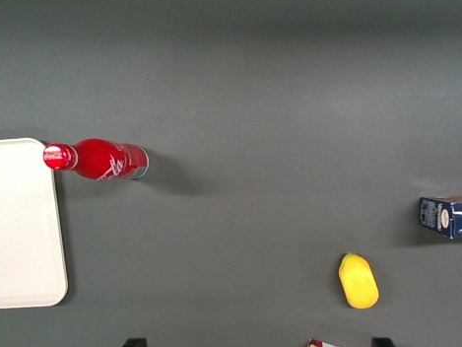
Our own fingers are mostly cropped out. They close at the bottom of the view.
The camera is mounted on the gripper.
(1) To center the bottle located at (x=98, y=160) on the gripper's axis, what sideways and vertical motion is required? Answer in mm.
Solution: Left: 197 mm / up: 79 mm
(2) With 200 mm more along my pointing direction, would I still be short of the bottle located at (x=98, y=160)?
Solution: Yes
